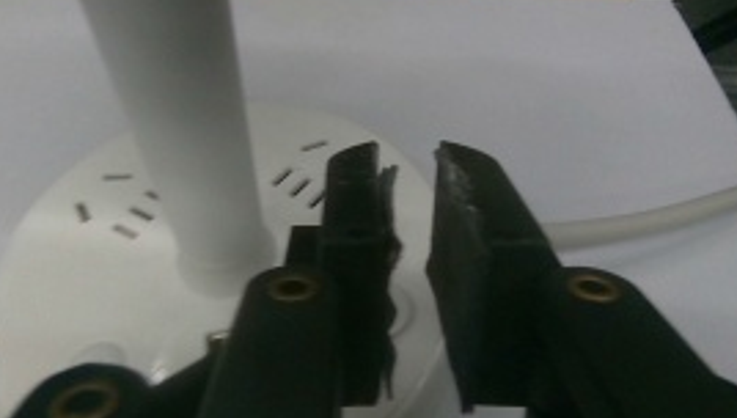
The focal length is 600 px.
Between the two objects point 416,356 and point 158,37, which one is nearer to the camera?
point 158,37

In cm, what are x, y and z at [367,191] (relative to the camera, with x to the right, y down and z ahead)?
(0.0, -0.3, 8.9)

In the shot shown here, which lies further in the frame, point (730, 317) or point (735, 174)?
point (735, 174)

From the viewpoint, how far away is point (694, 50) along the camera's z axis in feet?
0.842

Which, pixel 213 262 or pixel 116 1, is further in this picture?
pixel 213 262

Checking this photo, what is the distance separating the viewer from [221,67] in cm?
9.9

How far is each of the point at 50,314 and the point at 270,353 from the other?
101mm

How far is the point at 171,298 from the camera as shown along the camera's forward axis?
142 mm

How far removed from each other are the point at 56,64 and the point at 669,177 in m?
0.241

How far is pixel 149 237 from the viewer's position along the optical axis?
0.152 meters

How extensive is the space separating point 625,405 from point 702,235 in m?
0.164

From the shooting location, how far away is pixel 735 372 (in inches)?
6.66

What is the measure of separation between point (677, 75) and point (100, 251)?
8.97 inches

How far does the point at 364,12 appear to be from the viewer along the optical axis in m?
0.267

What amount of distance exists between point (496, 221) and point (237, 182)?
2.38 inches

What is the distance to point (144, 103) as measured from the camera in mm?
99

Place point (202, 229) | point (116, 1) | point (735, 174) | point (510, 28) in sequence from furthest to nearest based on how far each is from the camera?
point (510, 28)
point (735, 174)
point (202, 229)
point (116, 1)

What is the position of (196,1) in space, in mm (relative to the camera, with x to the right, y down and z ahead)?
(-26, -32, 88)

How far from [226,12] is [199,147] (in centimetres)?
2.6

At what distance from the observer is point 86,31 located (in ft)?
0.828

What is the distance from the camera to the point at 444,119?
0.743 feet

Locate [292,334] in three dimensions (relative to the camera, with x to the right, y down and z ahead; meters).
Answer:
(-0.008, 0.013, 0.065)

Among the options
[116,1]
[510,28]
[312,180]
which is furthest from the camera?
[510,28]
